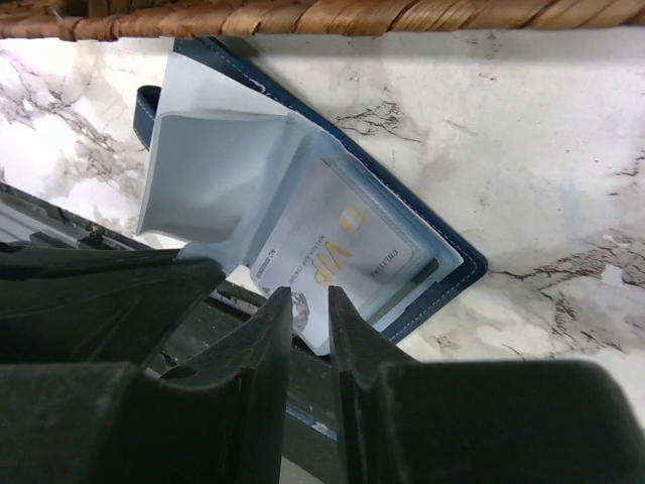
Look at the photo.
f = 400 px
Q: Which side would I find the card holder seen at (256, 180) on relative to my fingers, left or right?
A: Left.
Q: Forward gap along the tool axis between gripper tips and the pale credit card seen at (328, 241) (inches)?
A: Roughly 1.2 inches.
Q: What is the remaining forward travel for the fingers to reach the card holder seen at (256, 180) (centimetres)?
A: Roughly 5.7 centimetres.
